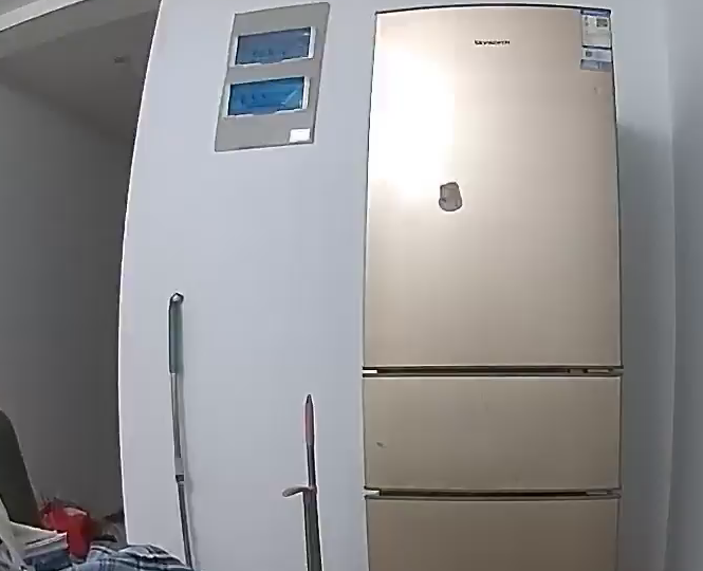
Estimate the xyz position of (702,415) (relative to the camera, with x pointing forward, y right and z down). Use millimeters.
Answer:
(1375, 839, 292)

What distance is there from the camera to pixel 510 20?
135.0cm

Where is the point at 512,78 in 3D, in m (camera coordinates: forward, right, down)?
(1.329, 0.321, -0.456)

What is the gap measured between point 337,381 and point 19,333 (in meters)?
2.138

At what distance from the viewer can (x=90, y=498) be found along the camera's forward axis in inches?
136.05

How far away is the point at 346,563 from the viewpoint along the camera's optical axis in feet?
5.810

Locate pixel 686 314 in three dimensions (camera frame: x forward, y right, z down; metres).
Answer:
(1.566, 0.882, 0.053)

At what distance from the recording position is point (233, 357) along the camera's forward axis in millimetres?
1935

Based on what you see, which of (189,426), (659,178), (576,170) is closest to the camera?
(576,170)

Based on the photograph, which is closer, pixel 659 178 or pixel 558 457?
pixel 558 457

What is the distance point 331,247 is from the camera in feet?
6.249

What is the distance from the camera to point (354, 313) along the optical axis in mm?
1861

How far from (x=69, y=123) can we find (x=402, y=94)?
2.887 meters

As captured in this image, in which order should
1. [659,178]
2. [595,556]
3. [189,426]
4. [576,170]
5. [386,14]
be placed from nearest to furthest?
[595,556], [576,170], [386,14], [659,178], [189,426]

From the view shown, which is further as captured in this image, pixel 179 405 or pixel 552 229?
pixel 179 405

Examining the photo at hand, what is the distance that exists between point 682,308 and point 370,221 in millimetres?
895

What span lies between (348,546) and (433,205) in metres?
1.031

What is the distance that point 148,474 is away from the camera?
6.429 ft

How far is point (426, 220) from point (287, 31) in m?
1.089

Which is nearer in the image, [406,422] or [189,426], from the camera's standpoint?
[406,422]

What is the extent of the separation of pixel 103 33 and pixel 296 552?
2344 mm

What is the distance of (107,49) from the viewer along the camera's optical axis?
111.30 inches

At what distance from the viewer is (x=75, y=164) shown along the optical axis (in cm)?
362.1
